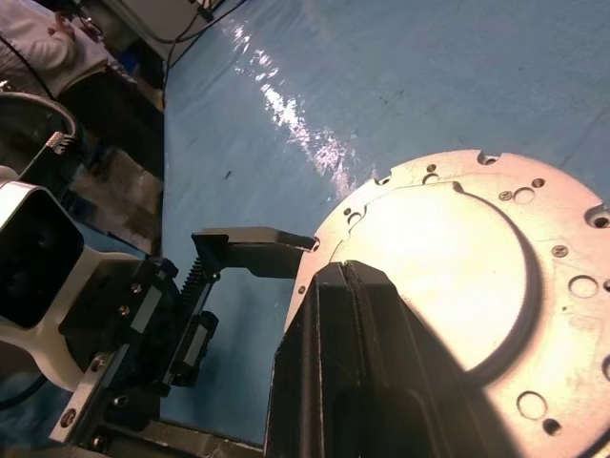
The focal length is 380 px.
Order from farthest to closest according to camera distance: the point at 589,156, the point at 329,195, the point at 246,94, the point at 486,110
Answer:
the point at 246,94, the point at 329,195, the point at 486,110, the point at 589,156

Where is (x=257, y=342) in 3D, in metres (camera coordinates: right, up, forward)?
(-0.023, -0.059, 0.200)

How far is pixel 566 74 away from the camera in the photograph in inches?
6.43

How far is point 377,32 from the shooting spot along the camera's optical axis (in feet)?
0.94

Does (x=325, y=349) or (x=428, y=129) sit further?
(x=428, y=129)

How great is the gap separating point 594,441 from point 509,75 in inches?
6.66

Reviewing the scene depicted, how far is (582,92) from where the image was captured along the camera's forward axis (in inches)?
6.07

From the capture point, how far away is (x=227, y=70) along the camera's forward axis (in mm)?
491

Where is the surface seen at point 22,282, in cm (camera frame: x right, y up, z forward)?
(-10.3, -1.9, 13.7)

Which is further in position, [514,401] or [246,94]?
[246,94]

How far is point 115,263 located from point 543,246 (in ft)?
0.52

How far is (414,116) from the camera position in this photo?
0.21 meters

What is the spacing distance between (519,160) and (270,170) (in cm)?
19.9

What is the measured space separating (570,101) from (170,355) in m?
0.20

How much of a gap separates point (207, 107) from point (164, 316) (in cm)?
36.0

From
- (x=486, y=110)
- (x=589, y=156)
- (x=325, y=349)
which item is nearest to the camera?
(x=325, y=349)

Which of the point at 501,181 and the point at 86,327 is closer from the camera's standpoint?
the point at 501,181

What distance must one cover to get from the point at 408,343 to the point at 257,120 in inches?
12.09

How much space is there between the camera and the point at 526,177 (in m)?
0.10

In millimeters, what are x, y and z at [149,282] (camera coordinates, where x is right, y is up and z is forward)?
(-63, -22, 156)

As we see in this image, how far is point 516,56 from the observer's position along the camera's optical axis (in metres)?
0.19

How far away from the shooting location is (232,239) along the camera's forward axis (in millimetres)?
176

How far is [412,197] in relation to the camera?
11.6 cm
